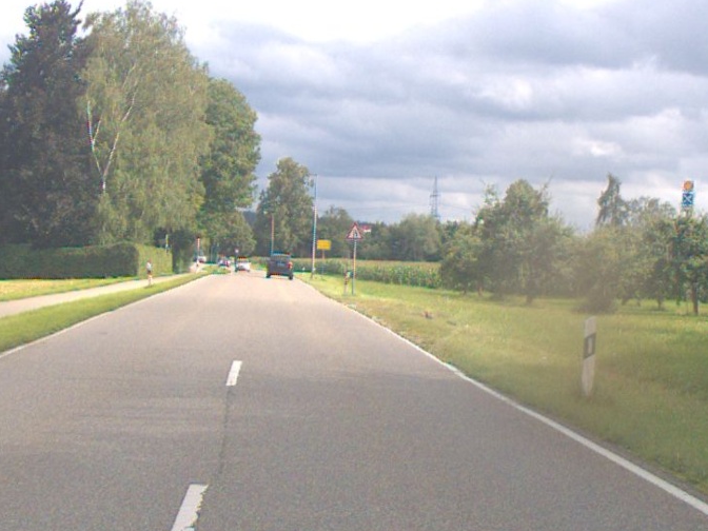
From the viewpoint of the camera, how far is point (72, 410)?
52.4 ft

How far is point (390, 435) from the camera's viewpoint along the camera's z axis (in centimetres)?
1430

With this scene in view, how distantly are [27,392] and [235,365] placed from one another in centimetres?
464

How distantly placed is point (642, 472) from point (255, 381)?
791 cm

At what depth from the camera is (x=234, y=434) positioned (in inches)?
559

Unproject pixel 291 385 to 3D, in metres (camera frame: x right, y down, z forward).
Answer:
(-0.70, 1.27, 19.01)

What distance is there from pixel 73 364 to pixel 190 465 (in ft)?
31.5

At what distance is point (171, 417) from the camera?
15.6 metres

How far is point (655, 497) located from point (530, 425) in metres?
4.69

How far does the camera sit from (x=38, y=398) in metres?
17.0

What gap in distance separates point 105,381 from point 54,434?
498cm

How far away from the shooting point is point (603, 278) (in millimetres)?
73553

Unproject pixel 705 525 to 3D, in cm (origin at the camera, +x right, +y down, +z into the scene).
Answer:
(201, 142, 971)

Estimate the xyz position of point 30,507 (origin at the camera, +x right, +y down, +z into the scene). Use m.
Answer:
(-1.91, 1.36, 10.09)

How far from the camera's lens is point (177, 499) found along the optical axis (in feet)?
34.6

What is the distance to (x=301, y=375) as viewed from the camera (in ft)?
67.2

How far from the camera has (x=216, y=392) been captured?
58.9 ft
